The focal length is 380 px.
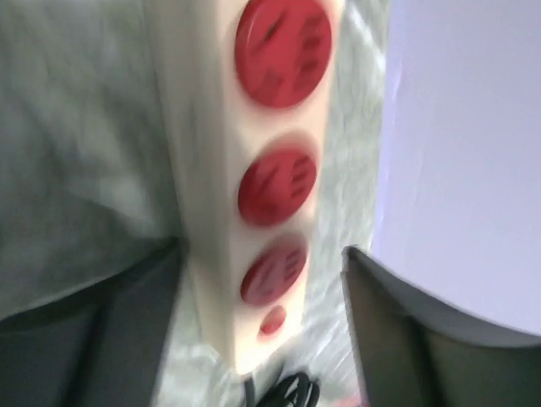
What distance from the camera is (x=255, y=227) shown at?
0.423 ft

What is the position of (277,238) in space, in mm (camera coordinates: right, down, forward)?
(3, 13, 141)

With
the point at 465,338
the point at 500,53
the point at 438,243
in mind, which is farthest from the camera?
the point at 438,243

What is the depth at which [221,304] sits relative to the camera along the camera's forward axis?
14.8cm

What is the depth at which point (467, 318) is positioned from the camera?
79 millimetres

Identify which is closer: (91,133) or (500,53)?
(91,133)

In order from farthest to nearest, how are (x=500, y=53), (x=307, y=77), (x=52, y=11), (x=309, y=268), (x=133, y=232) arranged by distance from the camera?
(x=309, y=268), (x=500, y=53), (x=133, y=232), (x=307, y=77), (x=52, y=11)

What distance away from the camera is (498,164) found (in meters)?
0.201

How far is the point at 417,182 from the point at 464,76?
8.4cm

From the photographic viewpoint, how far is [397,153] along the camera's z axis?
0.250m

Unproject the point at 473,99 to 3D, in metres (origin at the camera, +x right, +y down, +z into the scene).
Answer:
(0.103, -0.053, 0.189)

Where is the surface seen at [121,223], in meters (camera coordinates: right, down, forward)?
(-0.049, 0.007, 0.125)

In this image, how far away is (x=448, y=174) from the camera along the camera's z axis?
23.0 centimetres

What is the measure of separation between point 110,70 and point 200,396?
196 mm

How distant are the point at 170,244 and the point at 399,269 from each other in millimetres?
251

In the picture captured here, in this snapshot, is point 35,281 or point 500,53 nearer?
point 35,281

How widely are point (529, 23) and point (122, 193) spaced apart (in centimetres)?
17.2

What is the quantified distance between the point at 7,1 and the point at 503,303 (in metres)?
0.312

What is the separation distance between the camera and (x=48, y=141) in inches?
3.81

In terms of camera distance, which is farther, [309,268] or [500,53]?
[309,268]

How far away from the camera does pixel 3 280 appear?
10.6 cm

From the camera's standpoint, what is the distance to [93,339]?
78 mm

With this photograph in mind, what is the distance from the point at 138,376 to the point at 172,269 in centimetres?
3.9
